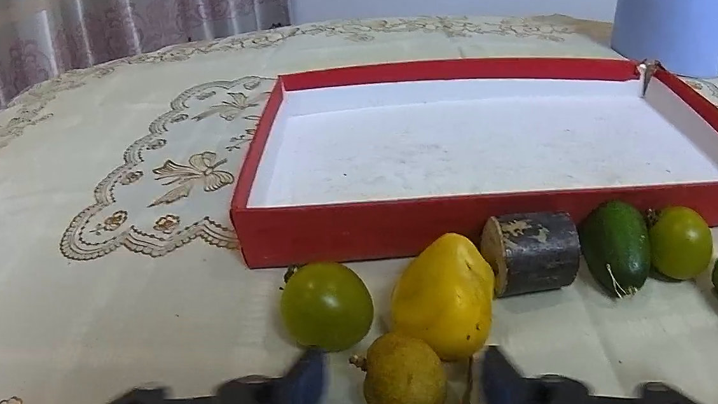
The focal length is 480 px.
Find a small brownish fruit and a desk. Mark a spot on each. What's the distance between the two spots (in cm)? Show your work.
Small brownish fruit: pixel (405, 378), depth ≈ 14.1 cm
Desk: pixel (58, 277), depth ≈ 21.9 cm
Gap in the image plane ≈ 19.8 cm
Depth gap = 21.9 - 14.1 = 7.8 cm
Total distance = √(gap in the image plane² + depth gap²) = √(19.8² + 7.8²) = 21.3 cm
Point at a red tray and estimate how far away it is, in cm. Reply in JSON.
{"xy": [407, 229], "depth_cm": 20.9}
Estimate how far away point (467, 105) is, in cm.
35.4
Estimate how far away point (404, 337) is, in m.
0.150
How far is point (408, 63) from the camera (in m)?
0.351
